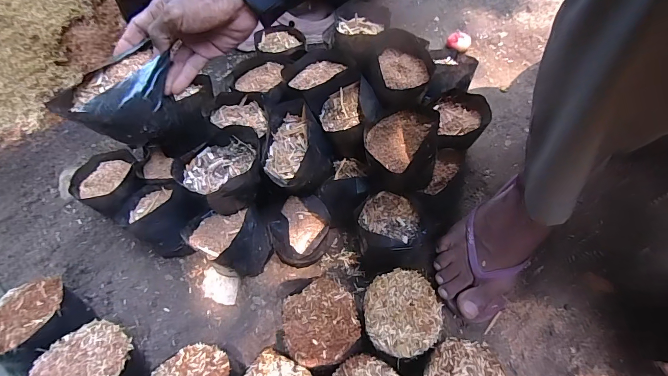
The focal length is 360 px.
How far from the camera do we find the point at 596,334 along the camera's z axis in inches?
18.55

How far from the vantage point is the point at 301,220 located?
50.2 centimetres

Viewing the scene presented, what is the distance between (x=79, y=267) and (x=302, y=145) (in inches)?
16.92

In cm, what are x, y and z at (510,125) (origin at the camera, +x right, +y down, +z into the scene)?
(30.9, -10.9, 62.3)

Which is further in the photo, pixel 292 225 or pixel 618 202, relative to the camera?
pixel 618 202

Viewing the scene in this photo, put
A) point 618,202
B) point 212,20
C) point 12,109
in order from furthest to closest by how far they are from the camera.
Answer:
point 12,109 → point 618,202 → point 212,20

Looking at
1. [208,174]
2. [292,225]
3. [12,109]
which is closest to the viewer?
[208,174]

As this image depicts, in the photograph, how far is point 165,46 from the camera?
37.8 cm

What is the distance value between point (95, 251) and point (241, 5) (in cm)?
48.3

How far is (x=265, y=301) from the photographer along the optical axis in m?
0.524

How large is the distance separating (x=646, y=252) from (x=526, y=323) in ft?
0.683

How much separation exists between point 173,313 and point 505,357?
0.465 m

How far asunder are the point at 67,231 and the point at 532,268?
758 millimetres

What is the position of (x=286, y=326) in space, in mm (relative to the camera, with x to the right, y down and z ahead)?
(-53, 156, 404)

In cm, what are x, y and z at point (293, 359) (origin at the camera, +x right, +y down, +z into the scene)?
(-4.5, 19.2, 40.0)

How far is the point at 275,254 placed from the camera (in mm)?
556

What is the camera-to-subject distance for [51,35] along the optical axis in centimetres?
79.8

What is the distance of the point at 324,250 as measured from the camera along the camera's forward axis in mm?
554

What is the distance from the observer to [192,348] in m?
0.414

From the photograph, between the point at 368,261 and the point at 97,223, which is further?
the point at 97,223

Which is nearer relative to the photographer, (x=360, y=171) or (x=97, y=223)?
(x=360, y=171)

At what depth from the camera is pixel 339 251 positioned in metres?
0.551

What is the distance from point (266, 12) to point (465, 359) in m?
0.423
